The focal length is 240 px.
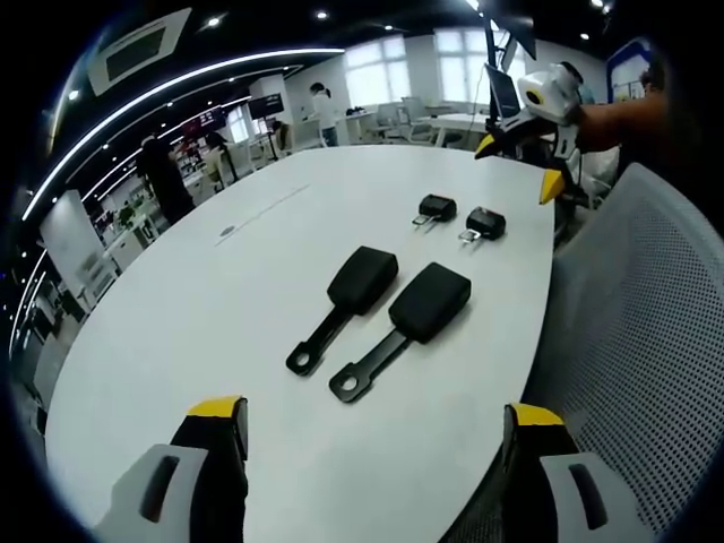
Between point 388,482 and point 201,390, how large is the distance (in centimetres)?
21.8

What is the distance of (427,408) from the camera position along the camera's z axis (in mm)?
173

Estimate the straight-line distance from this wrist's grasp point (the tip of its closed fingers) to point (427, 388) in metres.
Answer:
0.086

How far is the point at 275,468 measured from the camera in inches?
5.80

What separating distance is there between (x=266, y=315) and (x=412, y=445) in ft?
0.706

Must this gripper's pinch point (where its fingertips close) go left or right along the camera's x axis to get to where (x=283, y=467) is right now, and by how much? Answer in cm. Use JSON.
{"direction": "left", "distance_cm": 7.8}

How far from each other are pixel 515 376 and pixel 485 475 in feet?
0.298

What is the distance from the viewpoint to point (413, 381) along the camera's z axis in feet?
0.632

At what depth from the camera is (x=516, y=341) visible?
0.652 ft

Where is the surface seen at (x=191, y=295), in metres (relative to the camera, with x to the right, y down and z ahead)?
(-0.307, 0.015, 0.323)

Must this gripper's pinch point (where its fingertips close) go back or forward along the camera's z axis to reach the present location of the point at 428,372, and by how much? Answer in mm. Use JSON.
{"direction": "forward", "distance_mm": 80}

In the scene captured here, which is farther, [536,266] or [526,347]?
[536,266]

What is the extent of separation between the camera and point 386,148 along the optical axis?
2.399ft

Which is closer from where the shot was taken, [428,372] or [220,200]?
[428,372]

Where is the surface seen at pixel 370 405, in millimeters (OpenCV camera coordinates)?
(-2, 98, 183)

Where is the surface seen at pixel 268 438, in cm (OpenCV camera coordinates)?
(-9.2, 13.3, 16.7)

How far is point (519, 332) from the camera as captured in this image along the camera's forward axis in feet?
0.670

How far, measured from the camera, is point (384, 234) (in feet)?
1.138

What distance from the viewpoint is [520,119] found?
24.2cm

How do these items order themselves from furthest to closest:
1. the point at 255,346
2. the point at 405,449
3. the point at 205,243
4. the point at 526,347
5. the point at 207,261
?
the point at 205,243, the point at 207,261, the point at 255,346, the point at 526,347, the point at 405,449

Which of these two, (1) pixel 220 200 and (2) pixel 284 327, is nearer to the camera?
(2) pixel 284 327

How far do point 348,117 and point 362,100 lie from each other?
113.1 cm

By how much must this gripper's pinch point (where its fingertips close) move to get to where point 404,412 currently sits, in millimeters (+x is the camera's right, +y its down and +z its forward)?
(22, 43, 59)

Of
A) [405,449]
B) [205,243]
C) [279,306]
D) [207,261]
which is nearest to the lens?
[405,449]

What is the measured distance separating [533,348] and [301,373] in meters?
0.222

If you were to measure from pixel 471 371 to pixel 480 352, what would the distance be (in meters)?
0.022

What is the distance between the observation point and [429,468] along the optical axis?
139mm
